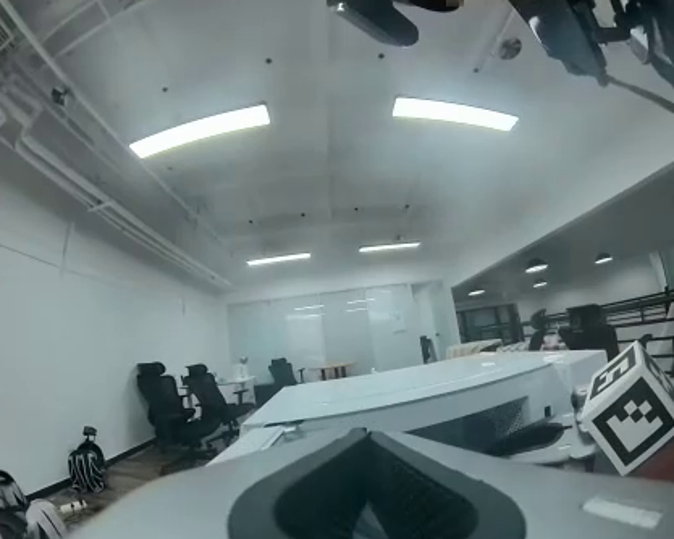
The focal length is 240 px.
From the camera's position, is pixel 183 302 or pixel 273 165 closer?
pixel 273 165

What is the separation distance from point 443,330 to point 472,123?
15.733ft

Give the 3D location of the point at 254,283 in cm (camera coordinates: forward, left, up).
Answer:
(612.2, 209.2, -31.3)

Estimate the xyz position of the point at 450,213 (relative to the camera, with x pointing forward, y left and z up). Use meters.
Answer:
(5.892, -2.851, 1.510)

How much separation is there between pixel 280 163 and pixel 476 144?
3.072m

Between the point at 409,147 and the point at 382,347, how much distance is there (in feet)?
14.141

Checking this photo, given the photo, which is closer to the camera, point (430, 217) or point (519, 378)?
point (519, 378)

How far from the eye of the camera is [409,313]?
229.90 inches

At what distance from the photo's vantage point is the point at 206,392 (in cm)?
294.8

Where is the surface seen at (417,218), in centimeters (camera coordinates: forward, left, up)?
(581.3, -194.8, 129.2)

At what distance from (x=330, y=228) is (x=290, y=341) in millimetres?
2902

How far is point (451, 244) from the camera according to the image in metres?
6.186

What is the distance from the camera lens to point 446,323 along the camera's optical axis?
5.491 metres

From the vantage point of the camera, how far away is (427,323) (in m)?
5.742

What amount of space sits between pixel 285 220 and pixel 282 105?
275.6 centimetres

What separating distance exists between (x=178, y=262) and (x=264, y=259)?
65.05 inches

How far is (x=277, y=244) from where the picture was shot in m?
5.989

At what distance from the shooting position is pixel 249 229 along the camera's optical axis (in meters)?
5.472

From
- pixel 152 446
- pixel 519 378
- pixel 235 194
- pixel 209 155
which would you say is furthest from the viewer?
pixel 235 194

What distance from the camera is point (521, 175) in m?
3.374

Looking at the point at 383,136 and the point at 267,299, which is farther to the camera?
the point at 267,299

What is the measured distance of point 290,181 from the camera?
4184 mm

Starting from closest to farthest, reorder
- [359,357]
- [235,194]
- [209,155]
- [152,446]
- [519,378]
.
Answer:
[519,378], [152,446], [209,155], [235,194], [359,357]
